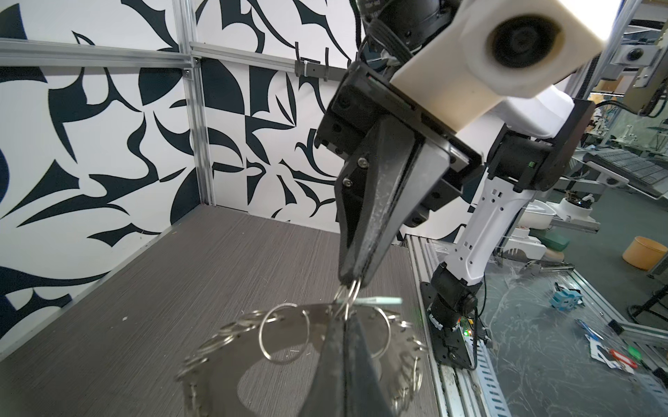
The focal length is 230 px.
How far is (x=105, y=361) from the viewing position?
385 millimetres

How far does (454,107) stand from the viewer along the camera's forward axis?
0.13m

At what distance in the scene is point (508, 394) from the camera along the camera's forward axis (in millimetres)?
435

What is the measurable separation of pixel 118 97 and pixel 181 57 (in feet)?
0.62

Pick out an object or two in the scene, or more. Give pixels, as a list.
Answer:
- split ring [351, 293]

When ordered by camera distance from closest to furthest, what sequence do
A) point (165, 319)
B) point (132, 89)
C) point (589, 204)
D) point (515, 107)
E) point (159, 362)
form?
point (515, 107) < point (159, 362) < point (165, 319) < point (132, 89) < point (589, 204)

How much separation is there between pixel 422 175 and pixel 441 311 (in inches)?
19.48

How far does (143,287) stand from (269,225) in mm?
336

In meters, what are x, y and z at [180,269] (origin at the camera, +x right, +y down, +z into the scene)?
(-0.392, 0.158, 0.561)

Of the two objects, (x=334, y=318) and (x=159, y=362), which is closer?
(x=334, y=318)

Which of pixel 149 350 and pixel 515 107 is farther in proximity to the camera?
pixel 149 350

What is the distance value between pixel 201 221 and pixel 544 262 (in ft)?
3.73

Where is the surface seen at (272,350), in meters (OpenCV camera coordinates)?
(-0.032, 0.064, 0.105)

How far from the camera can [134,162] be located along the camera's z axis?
1.878 ft

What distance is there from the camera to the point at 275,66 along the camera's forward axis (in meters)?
0.64

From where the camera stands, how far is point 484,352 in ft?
1.64

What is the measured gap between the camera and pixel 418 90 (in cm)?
12.9

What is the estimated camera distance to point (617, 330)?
598mm
